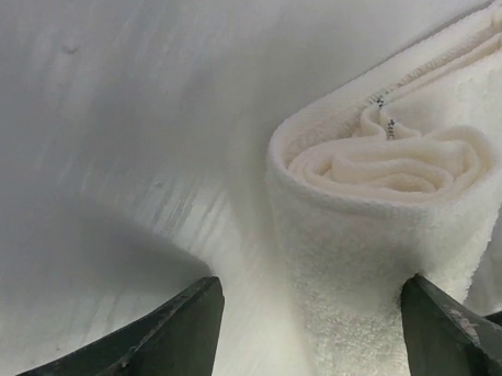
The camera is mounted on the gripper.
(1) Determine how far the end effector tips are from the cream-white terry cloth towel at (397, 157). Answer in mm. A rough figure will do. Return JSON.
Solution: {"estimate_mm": 48}
